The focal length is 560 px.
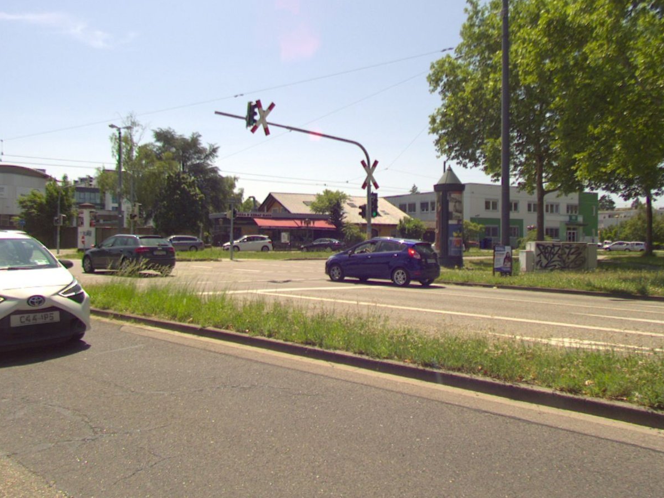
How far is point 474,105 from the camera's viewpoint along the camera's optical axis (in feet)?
106

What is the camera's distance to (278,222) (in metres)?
61.5

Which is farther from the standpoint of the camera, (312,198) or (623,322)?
(312,198)

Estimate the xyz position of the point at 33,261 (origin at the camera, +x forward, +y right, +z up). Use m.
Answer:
(8.04, -4.33, -0.17)

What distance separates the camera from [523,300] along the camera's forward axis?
12173 millimetres

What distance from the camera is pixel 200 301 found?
28.6 ft

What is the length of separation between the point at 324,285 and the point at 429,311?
5.68 metres

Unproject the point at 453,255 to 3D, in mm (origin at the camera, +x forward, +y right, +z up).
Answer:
(16548, 3628, -186)

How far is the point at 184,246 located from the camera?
1904 centimetres

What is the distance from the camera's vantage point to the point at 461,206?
30063 millimetres

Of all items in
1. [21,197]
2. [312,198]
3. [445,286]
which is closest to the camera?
[445,286]

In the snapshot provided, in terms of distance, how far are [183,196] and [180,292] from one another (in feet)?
160

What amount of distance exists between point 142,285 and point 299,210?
54610 mm

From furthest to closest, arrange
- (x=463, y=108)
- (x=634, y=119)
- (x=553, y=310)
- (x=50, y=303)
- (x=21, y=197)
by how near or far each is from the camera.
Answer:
(x=21, y=197) → (x=463, y=108) → (x=634, y=119) → (x=553, y=310) → (x=50, y=303)

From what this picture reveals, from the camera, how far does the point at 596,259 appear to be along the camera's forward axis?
2295 cm

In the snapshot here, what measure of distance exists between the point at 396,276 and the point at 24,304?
11.2 m

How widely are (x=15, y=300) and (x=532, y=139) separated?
2767 cm

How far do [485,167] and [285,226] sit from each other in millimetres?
42424

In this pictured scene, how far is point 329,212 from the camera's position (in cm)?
6659

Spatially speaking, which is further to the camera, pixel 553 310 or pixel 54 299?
pixel 553 310

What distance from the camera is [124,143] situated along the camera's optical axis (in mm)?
56215

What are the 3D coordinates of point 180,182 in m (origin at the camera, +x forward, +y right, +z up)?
(57.21, -15.66, 6.73)

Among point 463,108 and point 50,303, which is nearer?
point 50,303
